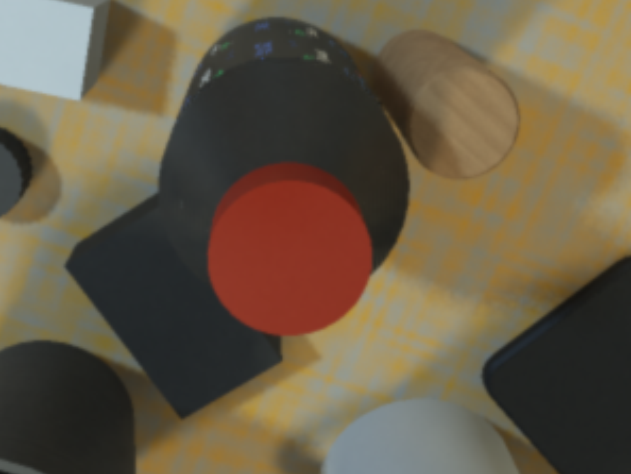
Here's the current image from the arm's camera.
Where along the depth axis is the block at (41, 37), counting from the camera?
27.2 cm.
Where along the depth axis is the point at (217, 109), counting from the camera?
20.6 cm.
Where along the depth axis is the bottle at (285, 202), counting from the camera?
17.4 cm.
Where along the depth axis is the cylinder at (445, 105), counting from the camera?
23.9 cm.
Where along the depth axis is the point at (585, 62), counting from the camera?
31.6 cm.
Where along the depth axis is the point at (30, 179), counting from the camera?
31.5 cm.
